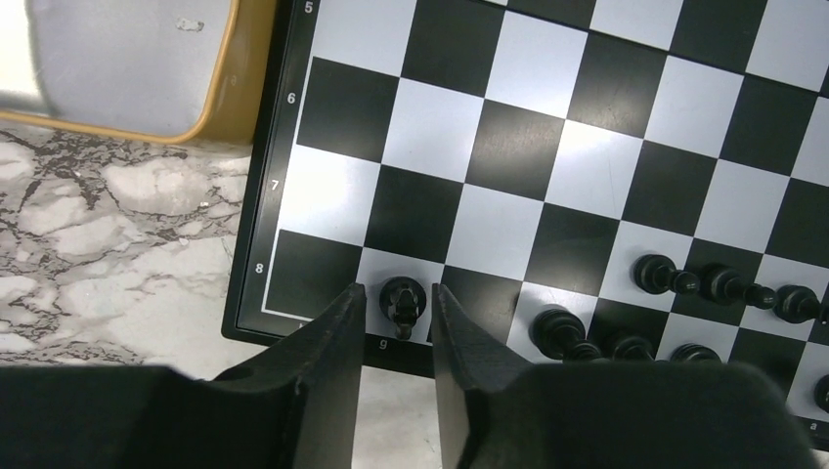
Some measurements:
<question>The board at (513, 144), left of the hand or right of it?
a: right b: left</question>
<answer>a</answer>
<question>How far must you still advance to be level with the board?
a: 7 millimetres b: 46 millimetres c: 25 millimetres d: 13 millimetres</question>
<answer>b</answer>
